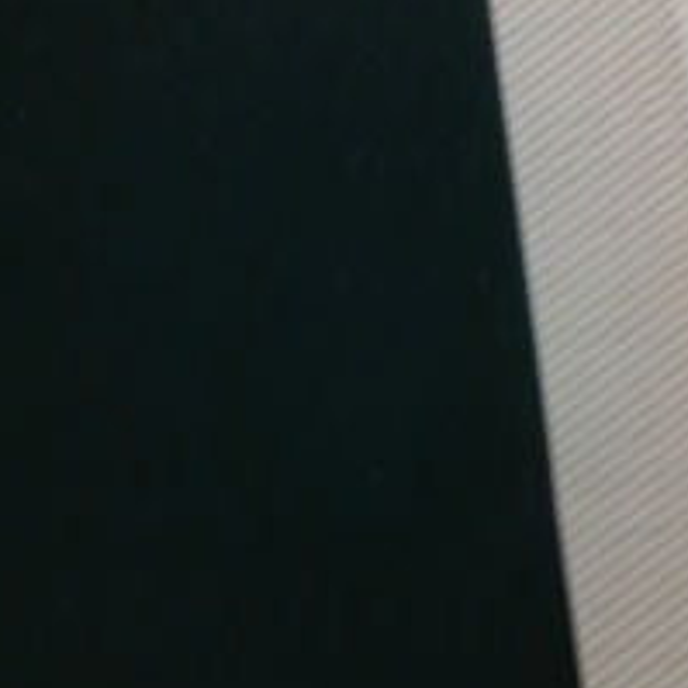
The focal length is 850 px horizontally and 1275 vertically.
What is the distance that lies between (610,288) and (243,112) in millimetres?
91

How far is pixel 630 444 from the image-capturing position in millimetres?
195

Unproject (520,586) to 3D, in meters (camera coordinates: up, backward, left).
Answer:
(-0.037, -0.195, -0.041)

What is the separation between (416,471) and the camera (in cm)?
19.7

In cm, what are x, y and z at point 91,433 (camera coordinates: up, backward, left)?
(-1.4, -19.6, 5.7)

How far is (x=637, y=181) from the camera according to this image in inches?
7.81

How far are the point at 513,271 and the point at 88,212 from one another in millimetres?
100

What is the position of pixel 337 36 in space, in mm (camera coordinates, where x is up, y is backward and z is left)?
(49, -203, 2)

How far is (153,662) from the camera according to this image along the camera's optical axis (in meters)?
0.192

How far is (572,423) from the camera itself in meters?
0.196

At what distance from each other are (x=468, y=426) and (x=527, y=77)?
5.7 cm

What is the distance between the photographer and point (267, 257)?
201 millimetres

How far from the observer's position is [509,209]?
0.199m

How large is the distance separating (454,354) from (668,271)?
51mm

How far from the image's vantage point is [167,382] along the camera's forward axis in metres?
0.199

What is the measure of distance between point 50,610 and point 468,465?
0.098 m

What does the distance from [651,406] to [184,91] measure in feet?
0.393

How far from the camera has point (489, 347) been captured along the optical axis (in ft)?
0.650
